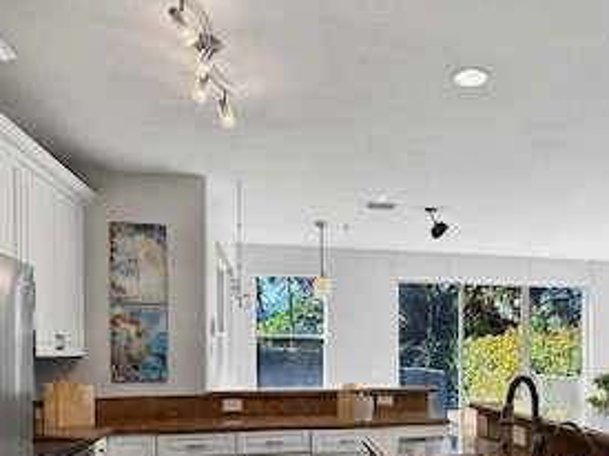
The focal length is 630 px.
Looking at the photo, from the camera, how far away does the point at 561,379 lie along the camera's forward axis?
26.7 feet

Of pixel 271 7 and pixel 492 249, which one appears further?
pixel 492 249

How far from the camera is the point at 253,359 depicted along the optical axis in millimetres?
7865

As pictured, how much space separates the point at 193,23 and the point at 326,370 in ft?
18.8

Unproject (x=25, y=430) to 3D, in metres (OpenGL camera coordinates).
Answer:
(-1.02, -0.78, -2.51)

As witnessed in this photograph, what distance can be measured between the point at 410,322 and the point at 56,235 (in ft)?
16.0

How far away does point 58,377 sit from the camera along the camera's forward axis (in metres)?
4.81

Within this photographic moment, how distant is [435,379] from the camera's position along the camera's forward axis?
7.99 m

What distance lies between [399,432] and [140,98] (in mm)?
2757

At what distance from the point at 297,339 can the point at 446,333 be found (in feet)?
6.43

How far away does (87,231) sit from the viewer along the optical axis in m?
5.00

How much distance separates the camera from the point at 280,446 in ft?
14.4

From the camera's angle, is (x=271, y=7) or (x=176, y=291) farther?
(x=176, y=291)

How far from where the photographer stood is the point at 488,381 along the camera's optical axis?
26.5 feet

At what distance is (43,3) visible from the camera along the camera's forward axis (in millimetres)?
2796

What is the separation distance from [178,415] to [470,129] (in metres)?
2.91

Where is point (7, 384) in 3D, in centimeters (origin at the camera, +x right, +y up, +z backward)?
(-101, -57, -238)

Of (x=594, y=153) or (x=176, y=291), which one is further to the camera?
(x=176, y=291)

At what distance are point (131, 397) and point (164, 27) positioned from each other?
9.22 feet

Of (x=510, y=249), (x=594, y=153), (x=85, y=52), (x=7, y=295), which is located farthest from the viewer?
(x=510, y=249)

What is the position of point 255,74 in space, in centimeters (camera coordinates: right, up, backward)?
(-19, 68, -325)

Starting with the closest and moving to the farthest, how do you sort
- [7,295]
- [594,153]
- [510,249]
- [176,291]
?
[7,295] < [594,153] < [176,291] < [510,249]

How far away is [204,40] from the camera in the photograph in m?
2.67
